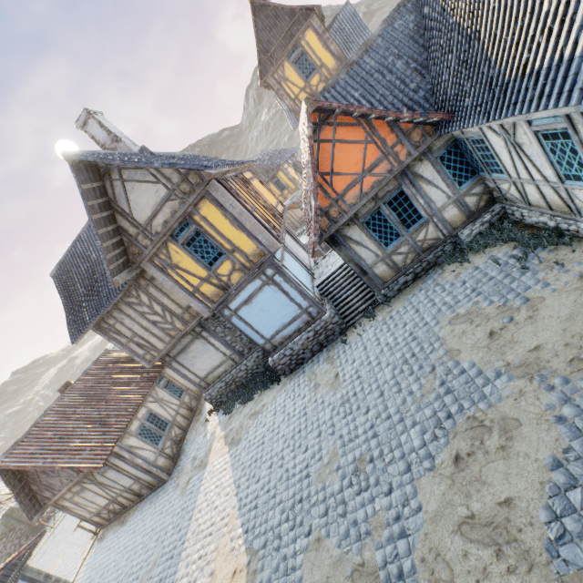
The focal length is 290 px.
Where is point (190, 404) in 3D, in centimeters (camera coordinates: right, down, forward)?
(-588, 662, 1702)

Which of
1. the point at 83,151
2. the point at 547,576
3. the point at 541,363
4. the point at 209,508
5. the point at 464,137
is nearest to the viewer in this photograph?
the point at 547,576

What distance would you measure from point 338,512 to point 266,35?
22.4 meters

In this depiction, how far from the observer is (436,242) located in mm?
9570

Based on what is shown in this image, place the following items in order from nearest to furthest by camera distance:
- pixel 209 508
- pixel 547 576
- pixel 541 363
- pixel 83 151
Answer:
pixel 547 576
pixel 541 363
pixel 83 151
pixel 209 508

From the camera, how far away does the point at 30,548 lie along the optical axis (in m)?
10.4

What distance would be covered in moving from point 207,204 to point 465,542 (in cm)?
990

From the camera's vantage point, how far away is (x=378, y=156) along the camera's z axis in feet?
26.4

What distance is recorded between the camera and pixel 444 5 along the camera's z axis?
717cm

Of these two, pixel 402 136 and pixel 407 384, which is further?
pixel 402 136

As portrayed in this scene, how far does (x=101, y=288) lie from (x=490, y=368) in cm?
1328

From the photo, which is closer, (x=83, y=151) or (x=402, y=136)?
(x=402, y=136)

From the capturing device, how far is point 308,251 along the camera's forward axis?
636 inches

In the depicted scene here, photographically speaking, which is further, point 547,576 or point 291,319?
point 291,319

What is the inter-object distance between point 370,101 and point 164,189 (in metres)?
6.90

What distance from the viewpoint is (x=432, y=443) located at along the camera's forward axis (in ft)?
19.2

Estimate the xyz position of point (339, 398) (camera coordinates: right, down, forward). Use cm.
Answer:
(144, 322, 877)

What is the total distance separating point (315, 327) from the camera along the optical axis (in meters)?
11.0

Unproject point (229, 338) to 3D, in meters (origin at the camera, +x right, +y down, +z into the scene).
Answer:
(-2.86, 2.15, 13.37)

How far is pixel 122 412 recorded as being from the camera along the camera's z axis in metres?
14.2

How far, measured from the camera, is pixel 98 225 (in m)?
8.79

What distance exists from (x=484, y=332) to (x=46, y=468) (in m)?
16.3

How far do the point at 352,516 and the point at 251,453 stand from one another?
495cm
